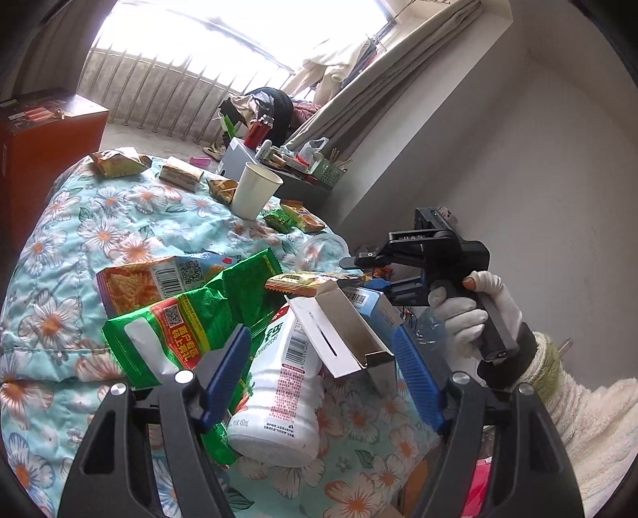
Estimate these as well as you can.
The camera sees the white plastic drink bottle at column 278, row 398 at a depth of 0.145 metres.
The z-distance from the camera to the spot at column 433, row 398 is 0.071 metres.
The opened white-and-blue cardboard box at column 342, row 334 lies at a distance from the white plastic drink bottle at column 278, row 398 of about 0.071 metres.
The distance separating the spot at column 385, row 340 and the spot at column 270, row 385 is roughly 0.164 metres.
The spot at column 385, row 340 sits 0.274 metres from the camera.
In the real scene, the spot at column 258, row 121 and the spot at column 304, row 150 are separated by 0.338 metres, point to point.
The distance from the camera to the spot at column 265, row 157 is 1.077 metres.
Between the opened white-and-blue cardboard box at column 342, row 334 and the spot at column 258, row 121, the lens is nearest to the opened white-and-blue cardboard box at column 342, row 334.
